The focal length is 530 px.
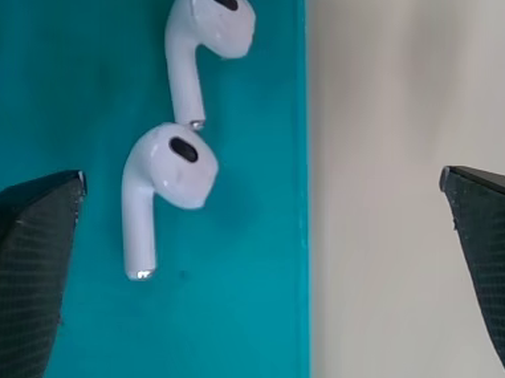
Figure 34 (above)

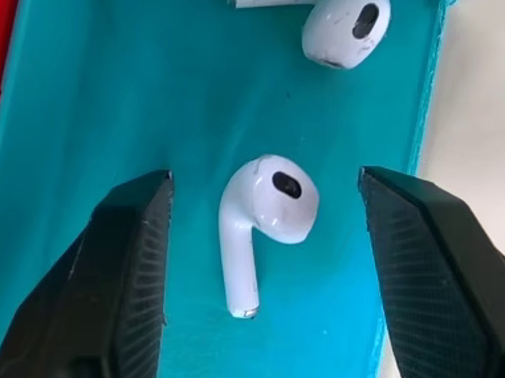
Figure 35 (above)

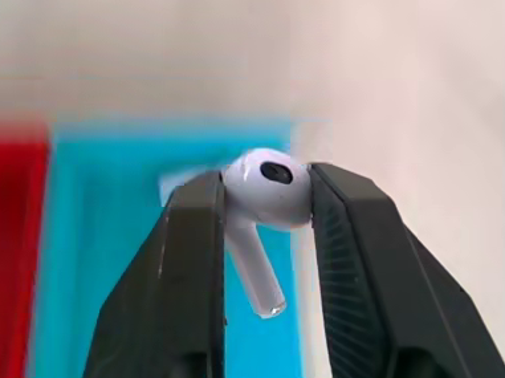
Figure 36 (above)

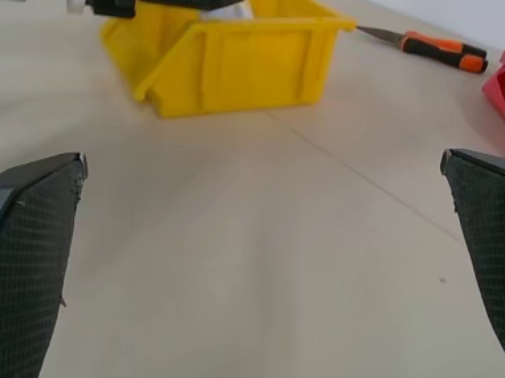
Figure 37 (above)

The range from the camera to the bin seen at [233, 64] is 386 millimeters.
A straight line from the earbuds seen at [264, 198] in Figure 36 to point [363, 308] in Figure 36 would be 34 millimeters long.
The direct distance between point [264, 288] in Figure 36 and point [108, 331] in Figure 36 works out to 48 millimeters.
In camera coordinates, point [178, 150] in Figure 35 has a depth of 130 millimeters.
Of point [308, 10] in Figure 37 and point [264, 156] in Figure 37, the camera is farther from point [308, 10] in Figure 37.
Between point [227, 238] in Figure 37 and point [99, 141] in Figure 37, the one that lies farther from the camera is point [99, 141] in Figure 37.
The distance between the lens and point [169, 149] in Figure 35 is 130 millimeters.
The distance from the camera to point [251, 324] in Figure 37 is 249 millimeters.
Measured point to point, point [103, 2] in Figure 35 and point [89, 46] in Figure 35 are 11 millimeters apart.
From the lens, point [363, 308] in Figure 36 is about 67 millimeters away.
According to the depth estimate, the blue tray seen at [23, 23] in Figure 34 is 162 millimeters from the camera.
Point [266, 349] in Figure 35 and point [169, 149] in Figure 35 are 56 millimeters apart.
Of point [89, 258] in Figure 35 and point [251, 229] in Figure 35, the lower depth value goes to point [89, 258] in Figure 35.
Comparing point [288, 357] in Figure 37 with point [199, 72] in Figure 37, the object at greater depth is point [199, 72] in Figure 37.
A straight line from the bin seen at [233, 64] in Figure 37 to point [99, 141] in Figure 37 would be 113 millimeters long.
